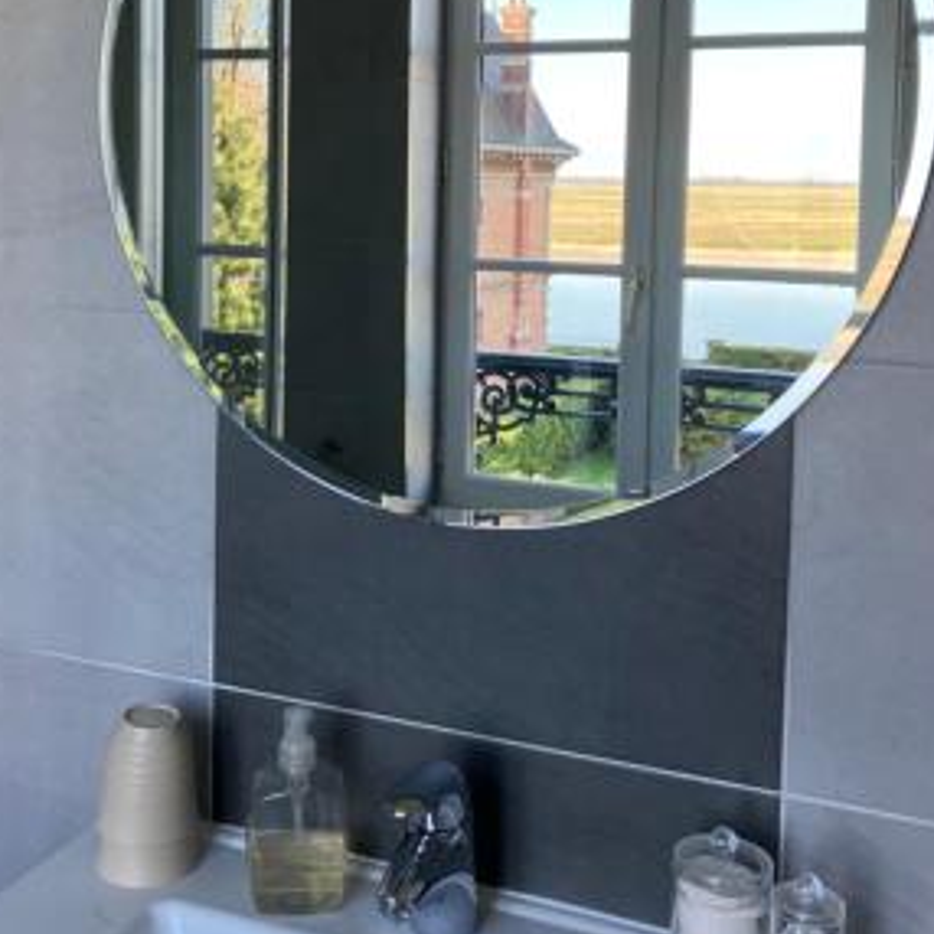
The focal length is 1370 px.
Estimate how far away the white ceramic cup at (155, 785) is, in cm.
117.0
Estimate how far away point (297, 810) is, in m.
1.136
